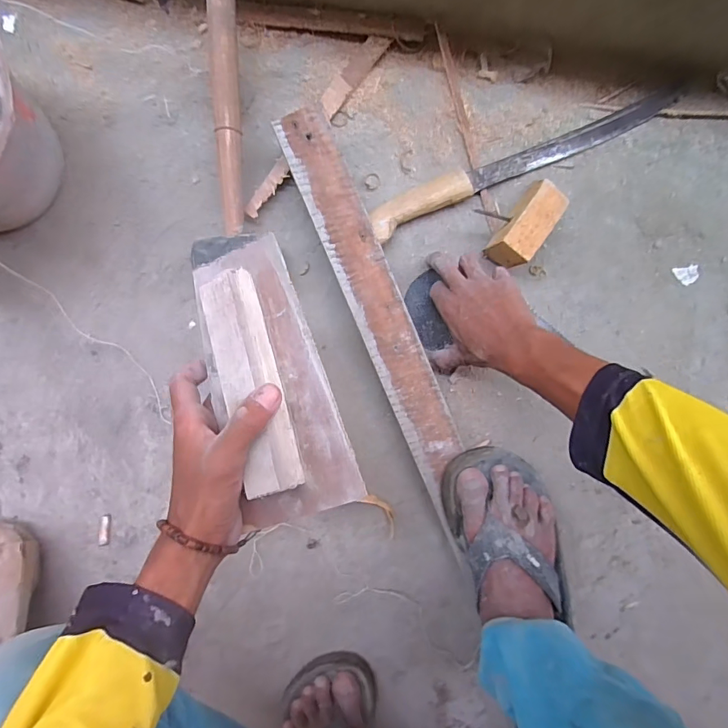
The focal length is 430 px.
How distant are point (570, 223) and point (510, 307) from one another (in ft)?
0.64

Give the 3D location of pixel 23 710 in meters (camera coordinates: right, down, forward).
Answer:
(-0.192, 0.195, 0.244)

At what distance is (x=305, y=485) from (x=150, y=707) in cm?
14.9

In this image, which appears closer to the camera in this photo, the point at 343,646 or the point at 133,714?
the point at 133,714

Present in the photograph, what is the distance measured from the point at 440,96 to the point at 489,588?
55.5 centimetres

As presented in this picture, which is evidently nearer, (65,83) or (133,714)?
(133,714)

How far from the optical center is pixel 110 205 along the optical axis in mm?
511

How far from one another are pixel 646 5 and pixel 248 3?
0.42m

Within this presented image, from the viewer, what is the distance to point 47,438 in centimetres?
52.1

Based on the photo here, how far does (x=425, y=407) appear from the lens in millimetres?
483

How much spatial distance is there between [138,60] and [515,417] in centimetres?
62.1

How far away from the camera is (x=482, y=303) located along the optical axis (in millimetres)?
441

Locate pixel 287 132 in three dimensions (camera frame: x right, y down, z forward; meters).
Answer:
(-0.080, -0.242, 0.452)

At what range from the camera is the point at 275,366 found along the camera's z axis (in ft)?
1.07

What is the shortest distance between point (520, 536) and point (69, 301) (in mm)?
572

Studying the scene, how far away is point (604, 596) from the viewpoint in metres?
0.57

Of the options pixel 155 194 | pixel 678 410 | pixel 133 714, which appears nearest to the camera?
pixel 133 714

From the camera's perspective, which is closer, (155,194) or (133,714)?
(133,714)

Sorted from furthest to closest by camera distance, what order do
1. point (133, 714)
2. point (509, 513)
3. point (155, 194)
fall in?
1. point (155, 194)
2. point (509, 513)
3. point (133, 714)

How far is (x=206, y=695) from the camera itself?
1.817ft

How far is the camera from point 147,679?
24.7 cm

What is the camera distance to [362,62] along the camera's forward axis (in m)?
0.51

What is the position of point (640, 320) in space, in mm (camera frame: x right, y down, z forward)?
(347, -55, 543)
